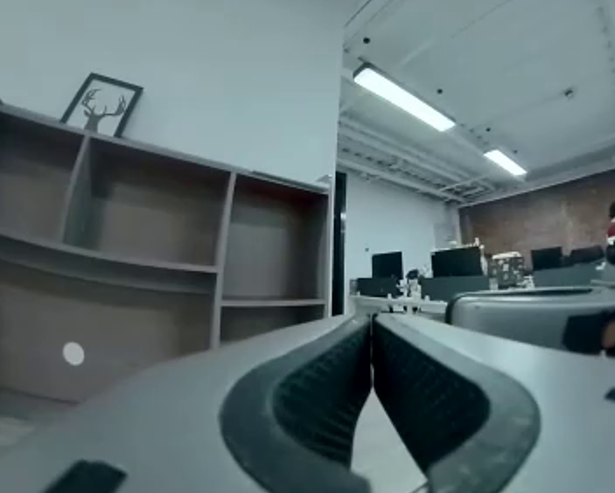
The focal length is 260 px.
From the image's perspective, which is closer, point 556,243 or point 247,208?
point 247,208

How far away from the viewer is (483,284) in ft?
7.27

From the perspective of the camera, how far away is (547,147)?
9.289 feet

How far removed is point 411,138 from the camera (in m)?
3.19

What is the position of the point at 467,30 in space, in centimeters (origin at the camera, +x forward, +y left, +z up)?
(134.7, -120.5, 165.5)

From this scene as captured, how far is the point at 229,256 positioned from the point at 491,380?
68.4cm

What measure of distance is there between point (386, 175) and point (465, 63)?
241.2cm

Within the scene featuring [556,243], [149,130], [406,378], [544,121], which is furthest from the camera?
[556,243]

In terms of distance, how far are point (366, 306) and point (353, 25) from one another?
3.55 meters

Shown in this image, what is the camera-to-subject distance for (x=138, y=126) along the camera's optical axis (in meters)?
0.59

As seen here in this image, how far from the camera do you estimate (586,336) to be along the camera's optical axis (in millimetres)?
78

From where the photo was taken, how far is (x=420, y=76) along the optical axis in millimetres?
1987

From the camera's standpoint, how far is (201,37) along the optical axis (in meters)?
0.65

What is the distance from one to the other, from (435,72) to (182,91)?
2321 mm

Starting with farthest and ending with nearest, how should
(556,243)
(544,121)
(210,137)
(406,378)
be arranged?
(556,243), (544,121), (210,137), (406,378)

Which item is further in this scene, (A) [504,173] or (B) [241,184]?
(A) [504,173]

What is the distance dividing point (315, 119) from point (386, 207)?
12.455ft

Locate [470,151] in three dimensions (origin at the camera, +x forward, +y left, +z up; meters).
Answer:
(3.295, -2.457, 1.370)

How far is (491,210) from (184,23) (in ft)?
18.59

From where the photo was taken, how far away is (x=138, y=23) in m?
0.56

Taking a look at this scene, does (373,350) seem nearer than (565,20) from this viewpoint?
Yes

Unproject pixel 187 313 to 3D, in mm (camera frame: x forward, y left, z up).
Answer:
(637, 284, -165)

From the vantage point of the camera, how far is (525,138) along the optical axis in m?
2.75
